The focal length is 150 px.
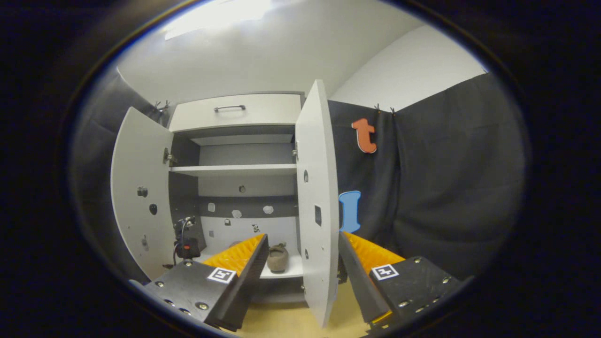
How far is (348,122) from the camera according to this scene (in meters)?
0.944

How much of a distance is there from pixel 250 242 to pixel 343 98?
2.511 m

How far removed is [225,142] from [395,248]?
4.294 feet

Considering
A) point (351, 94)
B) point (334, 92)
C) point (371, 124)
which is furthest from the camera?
point (334, 92)

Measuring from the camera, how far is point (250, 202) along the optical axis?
680 mm

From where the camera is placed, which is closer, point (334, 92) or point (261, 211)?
point (261, 211)

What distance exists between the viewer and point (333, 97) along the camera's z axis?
242.6 centimetres

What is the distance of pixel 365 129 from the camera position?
3.093ft

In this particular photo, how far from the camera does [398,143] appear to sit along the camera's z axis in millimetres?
950

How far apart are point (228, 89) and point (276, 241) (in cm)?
252.4

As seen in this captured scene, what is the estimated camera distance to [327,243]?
0.680ft

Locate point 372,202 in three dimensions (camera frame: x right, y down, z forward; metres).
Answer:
(0.441, 0.210, 0.853)

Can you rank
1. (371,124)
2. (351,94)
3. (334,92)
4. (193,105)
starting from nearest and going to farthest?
(193,105), (371,124), (351,94), (334,92)

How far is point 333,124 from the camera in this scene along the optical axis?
916 mm

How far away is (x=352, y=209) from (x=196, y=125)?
0.901 metres

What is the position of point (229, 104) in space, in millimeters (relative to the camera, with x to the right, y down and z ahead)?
(-254, -272, 444)

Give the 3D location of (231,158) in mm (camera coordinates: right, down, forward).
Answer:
(-339, -77, 671)

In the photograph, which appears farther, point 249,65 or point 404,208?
point 249,65

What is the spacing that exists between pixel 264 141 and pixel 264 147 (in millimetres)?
48

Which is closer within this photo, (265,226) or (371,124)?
(265,226)

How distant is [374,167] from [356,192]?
229 millimetres

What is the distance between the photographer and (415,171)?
2.585ft

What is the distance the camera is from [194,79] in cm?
137.2
